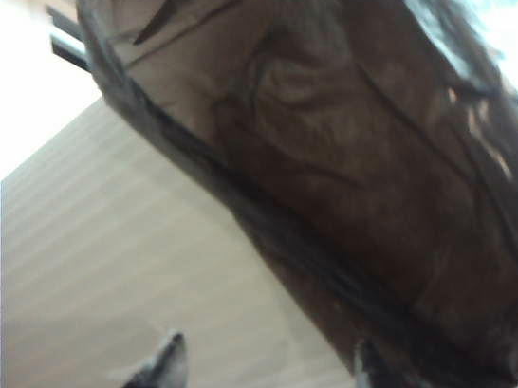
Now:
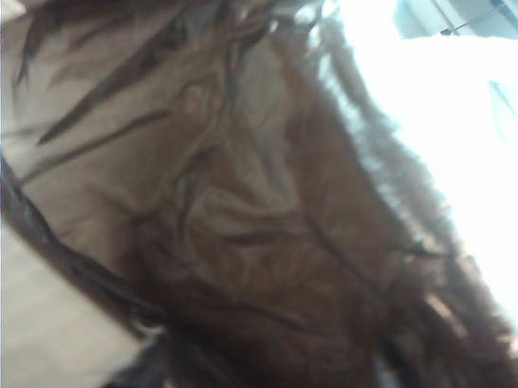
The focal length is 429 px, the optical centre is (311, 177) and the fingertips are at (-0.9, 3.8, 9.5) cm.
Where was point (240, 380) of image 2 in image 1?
[308, 239]
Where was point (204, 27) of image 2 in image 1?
out of view
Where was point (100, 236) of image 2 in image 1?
[187, 117]
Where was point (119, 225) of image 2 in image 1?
[202, 108]
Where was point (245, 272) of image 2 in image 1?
[309, 136]
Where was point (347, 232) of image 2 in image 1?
[394, 77]
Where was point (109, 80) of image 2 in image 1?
out of view
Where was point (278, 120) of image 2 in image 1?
out of view
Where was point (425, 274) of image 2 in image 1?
[469, 114]
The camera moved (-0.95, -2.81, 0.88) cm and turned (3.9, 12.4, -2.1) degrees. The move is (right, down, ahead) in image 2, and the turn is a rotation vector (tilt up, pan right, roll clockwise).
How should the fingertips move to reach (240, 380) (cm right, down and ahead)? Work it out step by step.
In image 1: (308, 239)
Lens distortion: small
Without the rotation = (308, 239) rotated by (-3.9, -12.4, 2.1) degrees = (210, 269)
Parallax in y = 269 - 380 = -111 px
Pixels from centre = 269 - 177 = 92 px
Depth = (focal length * move down - pixels from centre * move ahead) / parallax = (429 * (-2.81) - 92 * 0.88) / (-111) = (-1205.49 - 80.96) / (-111) = -1286.45 / (-111) = 11.6 cm
Right of the camera = (x - centre x) * depth / focal length = (240 - 311) * 11.6 / 429 = -1.9 cm
Down from the camera = (y - centre y) * depth / focal length = (380 - 177) * 11.6 / 429 = 5.5 cm
From the fingertips = (right, down, depth) - fingertips = (-1.9, 5.5, 11.6) - (-0.9, 3.8, 9.5) = (-1.0, 1.7, 2.1) cm
Is that point where the fingertips would close? no
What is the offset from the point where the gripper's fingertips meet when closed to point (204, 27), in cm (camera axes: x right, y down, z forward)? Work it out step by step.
In image 1: out of view, so can't triangulate
Estimated depth ≈ 11.7 cm
Right of the camera = (x - centre x) * depth / focal length = (204 - 311) * 11.7 / 429 = -2.9 cm
Down from the camera = (y - centre y) * depth / focal length = (27 - 177) * 11.7 / 429 = -4.1 cm
From the fingertips = (right, down, depth) - fingertips = (-2.9, -4.1, 11.7) - (-0.9, 3.8, 9.5) = (-2.0, -7.9, 2.2) cm
Is that point where the fingertips would close? no
